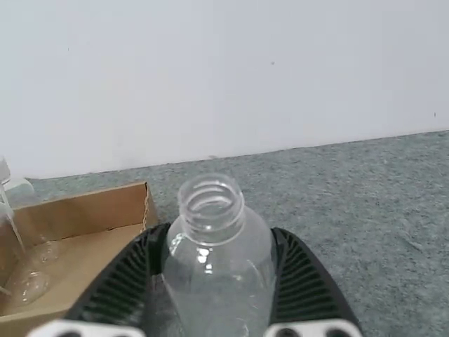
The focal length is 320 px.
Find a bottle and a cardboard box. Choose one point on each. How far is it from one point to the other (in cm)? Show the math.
Bottle: at (219, 263), depth ≈ 10.9 cm
Cardboard box: at (92, 225), depth ≈ 36.0 cm
Gap in the image plane ≈ 15.6 cm
Depth gap = 36.0 - 10.9 = 25.1 cm
Total distance = √(gap in the image plane² + depth gap²) = √(15.6² + 25.1²) = 29.6 cm
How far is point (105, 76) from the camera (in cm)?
43.2
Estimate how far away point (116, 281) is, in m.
0.091
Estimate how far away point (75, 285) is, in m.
0.300
